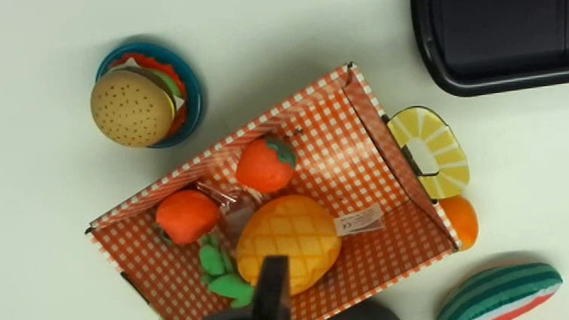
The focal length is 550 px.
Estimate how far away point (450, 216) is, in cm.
51.0
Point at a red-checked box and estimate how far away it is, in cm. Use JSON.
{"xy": [393, 251], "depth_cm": 49.2}
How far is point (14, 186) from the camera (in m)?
0.56
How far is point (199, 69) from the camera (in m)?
0.51
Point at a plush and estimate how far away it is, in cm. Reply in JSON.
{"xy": [288, 232], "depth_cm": 47.8}
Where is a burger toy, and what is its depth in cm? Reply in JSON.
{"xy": [133, 107], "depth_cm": 45.2}
